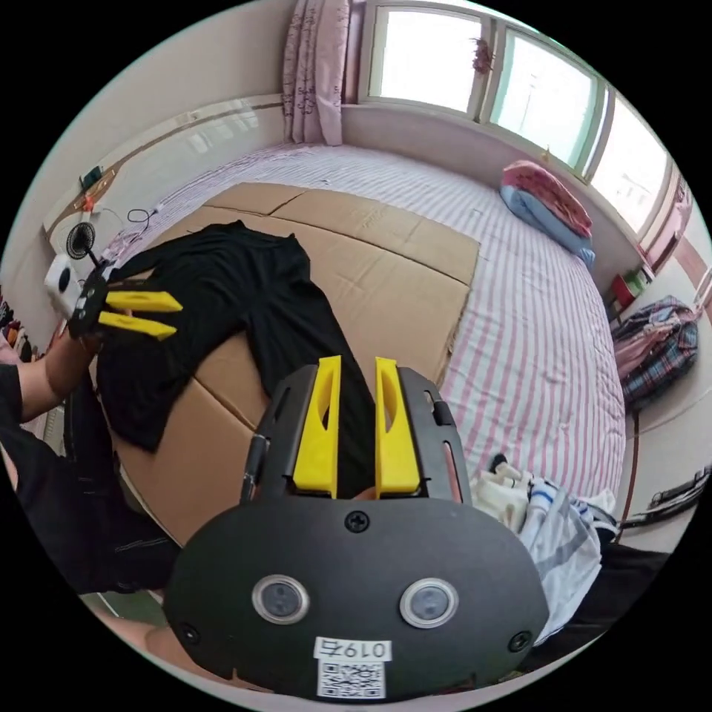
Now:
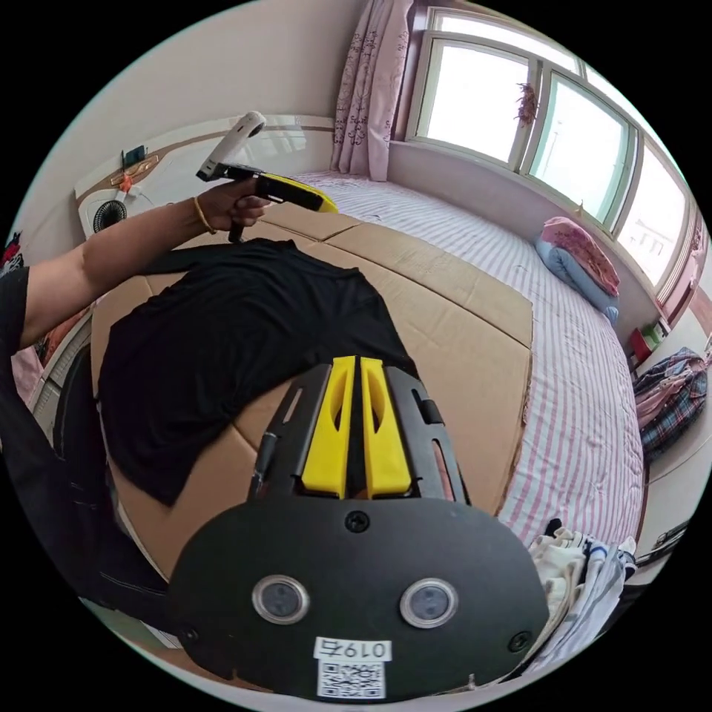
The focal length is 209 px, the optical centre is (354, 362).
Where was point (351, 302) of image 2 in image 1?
[284, 266]
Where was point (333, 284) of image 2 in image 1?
[270, 253]
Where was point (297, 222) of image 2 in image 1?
[246, 202]
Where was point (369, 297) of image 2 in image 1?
[301, 258]
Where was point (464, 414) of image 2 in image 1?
[382, 346]
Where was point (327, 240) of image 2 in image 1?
[272, 213]
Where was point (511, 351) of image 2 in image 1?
[445, 288]
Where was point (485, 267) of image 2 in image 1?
[432, 214]
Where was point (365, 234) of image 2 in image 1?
[308, 201]
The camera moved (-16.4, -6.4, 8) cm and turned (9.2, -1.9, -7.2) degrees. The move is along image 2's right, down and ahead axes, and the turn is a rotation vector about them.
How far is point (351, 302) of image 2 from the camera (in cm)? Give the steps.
Same point in image 1: (284, 266)
Lens distortion: too large to triangulate
Depth ≈ 60.2 cm
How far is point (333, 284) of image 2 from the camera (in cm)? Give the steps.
Same point in image 1: (270, 253)
Lens distortion: too large to triangulate
Depth ≈ 65.6 cm
